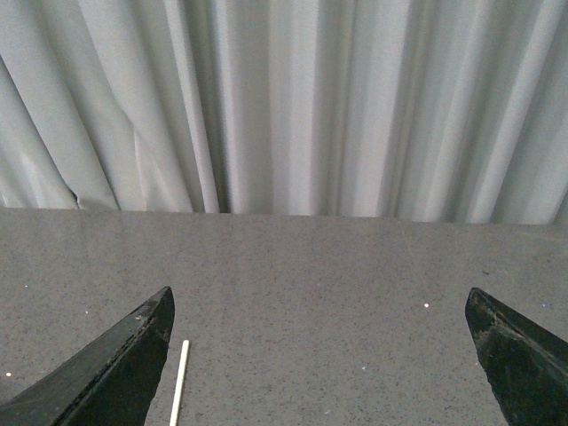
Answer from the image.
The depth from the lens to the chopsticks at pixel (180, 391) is thirty-eight centimetres.
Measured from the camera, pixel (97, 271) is fifty-five centimetres away.
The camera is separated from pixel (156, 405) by thirty-seven centimetres.
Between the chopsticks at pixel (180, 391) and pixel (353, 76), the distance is fifty-four centimetres.
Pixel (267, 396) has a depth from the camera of thirty-eight centimetres.
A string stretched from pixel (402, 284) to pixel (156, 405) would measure thirty-six centimetres.
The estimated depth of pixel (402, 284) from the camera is fifty-three centimetres.
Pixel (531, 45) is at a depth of fifty-two centimetres.
